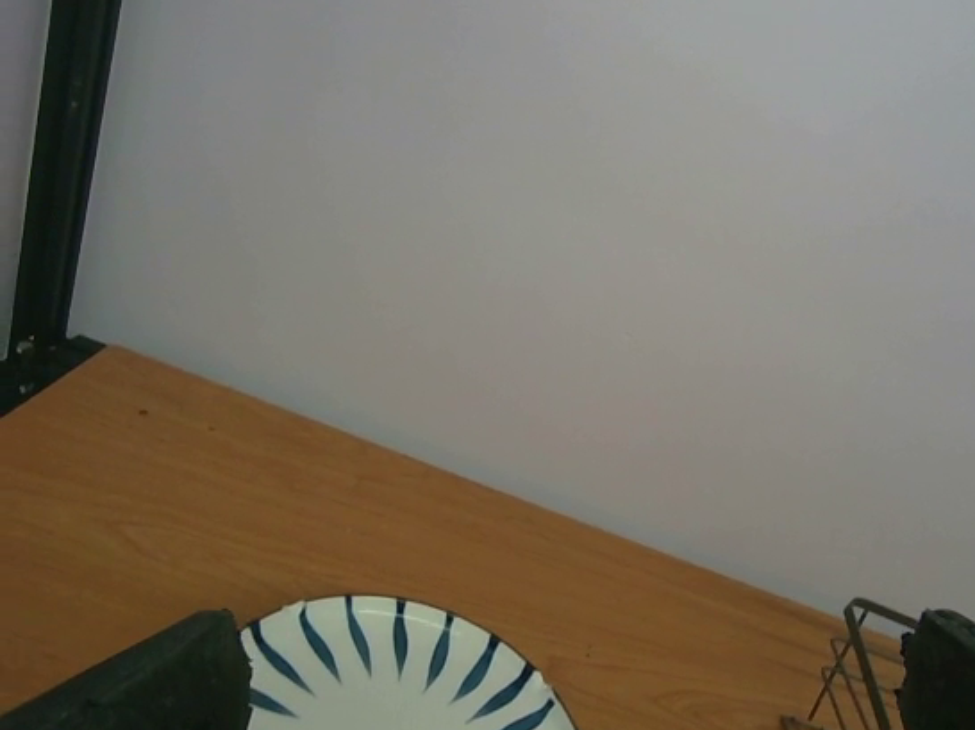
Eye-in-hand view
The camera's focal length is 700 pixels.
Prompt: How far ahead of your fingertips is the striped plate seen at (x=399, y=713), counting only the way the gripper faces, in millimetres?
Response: 183

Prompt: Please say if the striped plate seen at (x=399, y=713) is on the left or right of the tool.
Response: left

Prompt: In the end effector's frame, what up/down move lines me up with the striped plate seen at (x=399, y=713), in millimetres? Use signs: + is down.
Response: 224

